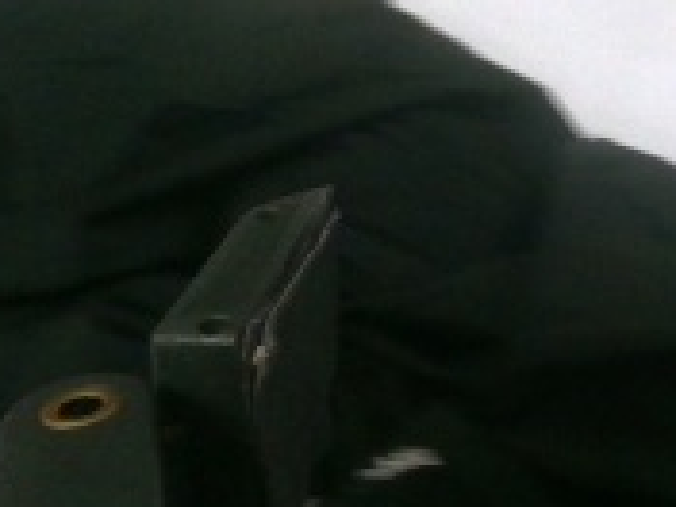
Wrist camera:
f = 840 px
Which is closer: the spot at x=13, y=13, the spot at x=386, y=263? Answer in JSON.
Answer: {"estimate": "spot at x=386, y=263"}
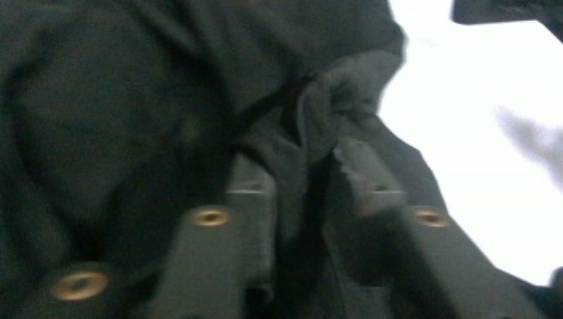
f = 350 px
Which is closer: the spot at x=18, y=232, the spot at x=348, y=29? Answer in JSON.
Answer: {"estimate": "spot at x=18, y=232"}
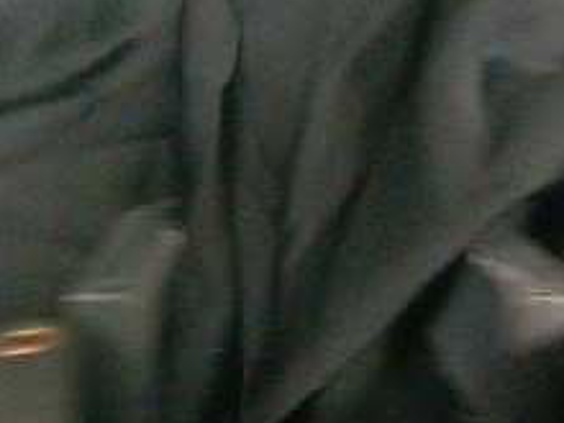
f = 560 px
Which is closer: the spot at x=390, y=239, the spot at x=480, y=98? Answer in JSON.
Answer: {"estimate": "spot at x=390, y=239"}
